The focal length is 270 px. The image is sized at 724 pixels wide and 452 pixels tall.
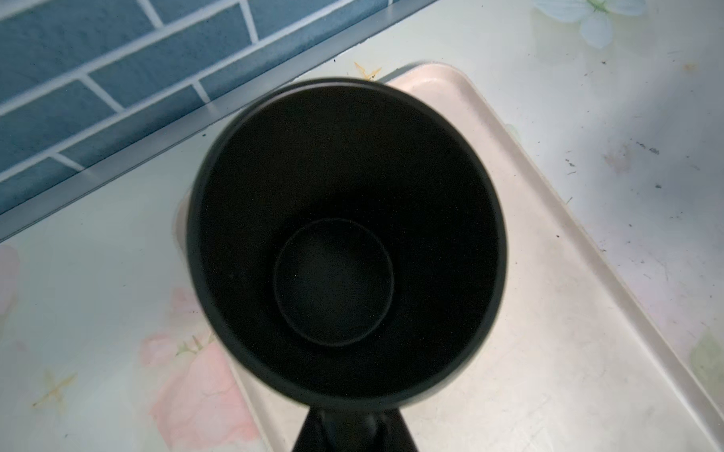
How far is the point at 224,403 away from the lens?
6.95 inches

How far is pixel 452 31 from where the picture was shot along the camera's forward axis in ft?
0.908

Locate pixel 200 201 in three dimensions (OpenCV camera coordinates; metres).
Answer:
(-0.039, -0.005, 0.063)

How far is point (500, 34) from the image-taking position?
28.0cm

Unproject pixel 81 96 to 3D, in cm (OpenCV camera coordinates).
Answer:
(-20.3, -8.7, 19.1)

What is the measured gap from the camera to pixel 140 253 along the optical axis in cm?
20.0

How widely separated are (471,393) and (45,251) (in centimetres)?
33.6

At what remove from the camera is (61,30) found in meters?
0.160

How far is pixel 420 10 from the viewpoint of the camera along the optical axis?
0.283m

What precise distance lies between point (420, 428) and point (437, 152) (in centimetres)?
17.9

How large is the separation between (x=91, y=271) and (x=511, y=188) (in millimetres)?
340

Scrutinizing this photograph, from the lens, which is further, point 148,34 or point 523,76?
point 523,76

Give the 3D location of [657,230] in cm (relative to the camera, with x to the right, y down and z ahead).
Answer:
(24.7, 0.5, 23.6)

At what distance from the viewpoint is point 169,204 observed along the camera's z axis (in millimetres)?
212

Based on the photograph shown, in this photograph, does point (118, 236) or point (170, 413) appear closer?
point (170, 413)

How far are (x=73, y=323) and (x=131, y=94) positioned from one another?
168 mm

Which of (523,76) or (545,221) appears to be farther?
(523,76)

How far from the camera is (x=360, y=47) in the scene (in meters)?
0.265

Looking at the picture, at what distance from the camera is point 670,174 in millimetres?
251

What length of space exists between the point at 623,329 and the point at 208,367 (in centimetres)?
31.2

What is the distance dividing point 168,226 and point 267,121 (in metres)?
0.185
